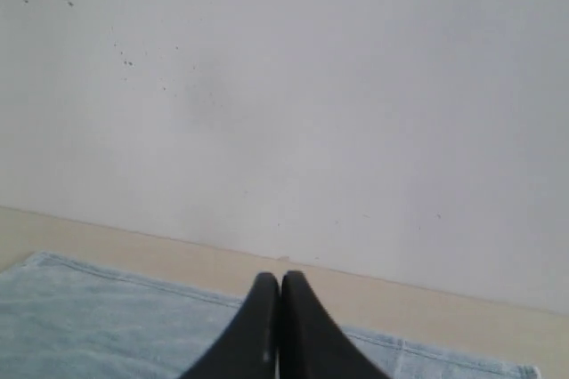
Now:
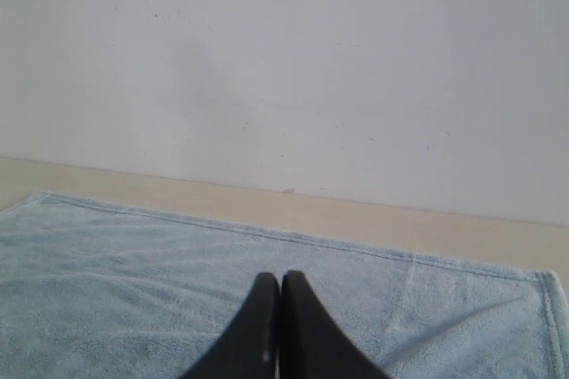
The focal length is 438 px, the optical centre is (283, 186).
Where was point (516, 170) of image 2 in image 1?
[503, 256]
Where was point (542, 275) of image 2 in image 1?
[525, 370]
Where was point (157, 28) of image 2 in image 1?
[164, 101]
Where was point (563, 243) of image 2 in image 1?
[547, 332]
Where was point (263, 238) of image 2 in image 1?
hidden
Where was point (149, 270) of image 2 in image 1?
[143, 349]
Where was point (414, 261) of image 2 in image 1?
[403, 348]
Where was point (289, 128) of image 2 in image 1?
[286, 201]
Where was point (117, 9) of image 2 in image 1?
[127, 81]
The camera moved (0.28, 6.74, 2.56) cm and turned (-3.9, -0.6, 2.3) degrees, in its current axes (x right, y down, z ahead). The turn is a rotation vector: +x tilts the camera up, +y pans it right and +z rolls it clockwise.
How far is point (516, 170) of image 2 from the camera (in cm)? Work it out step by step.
Match in image 1: (503, 256)
Lens distortion: small
Without the rotation = (503, 256) rotated by (3.9, 0.6, -2.3) degrees = (509, 217)
Disparity in y = 217 − 170 = 47 px
Pixels from centre = 217 − 186 = 31 px
Depth = (focal length × move down − pixels from centre × move ahead) ÷ disparity = (438 × 6.74 − 31 × 2.56) ÷ 47 = (2952.12 − 79.36) ÷ 47 = 2872.76 ÷ 47 = 61.1 cm
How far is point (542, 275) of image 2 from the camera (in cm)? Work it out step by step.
Match in image 1: (525, 370)
Lens distortion: small
Without the rotation = (525, 370) rotated by (3.9, 0.6, -2.3) degrees = (531, 327)
Disparity in y = 327 − 275 = 52 px
Pixels from centre = 327 − 186 = 141 px
Depth = (focal length × move down − pixels from centre × move ahead) ÷ disparity = (438 × 6.74 − 141 × 2.56) ÷ 52 = (2952.12 − 360.96) ÷ 52 = 2591.16 ÷ 52 = 49.8 cm
